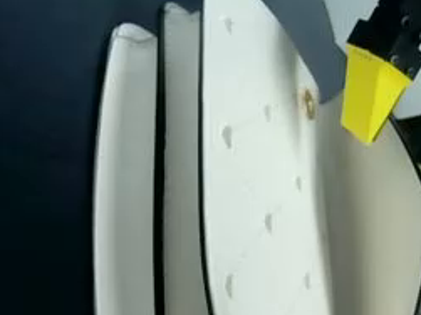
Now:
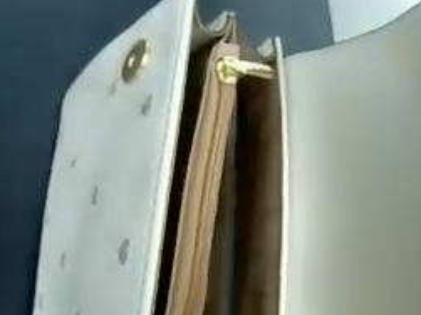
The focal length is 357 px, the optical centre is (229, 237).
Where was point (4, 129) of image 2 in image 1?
[59, 43]
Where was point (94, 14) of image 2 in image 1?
out of view
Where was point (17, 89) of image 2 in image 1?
out of view
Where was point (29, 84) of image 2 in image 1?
out of view
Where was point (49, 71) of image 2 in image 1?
out of view
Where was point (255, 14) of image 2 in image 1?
out of view
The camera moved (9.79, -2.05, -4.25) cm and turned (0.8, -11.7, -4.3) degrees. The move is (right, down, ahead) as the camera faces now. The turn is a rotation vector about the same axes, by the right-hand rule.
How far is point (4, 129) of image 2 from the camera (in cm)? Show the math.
Match in image 1: (59, 43)
Lens distortion: too large to triangulate
Depth ≈ 18.0 cm
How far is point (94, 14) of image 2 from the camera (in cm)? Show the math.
Match in image 1: out of view, so can't triangulate
Depth ≈ 21.9 cm
